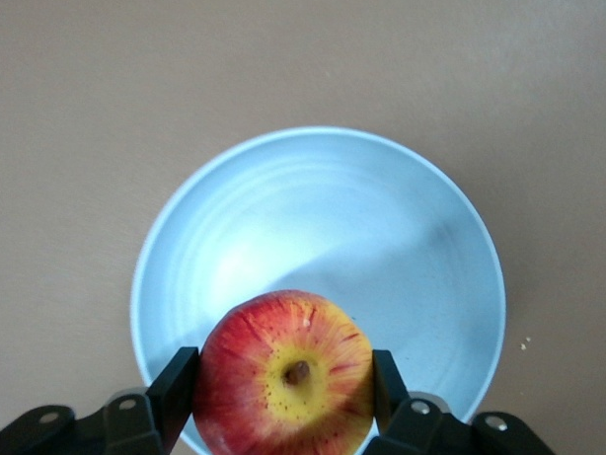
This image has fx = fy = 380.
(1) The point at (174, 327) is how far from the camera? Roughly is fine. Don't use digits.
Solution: two hundred fifteen millimetres
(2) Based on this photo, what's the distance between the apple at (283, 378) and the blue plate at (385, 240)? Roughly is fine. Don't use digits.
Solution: one hundred sixteen millimetres
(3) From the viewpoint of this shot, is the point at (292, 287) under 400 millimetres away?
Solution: yep
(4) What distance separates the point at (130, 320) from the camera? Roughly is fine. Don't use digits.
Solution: two hundred twenty-nine millimetres
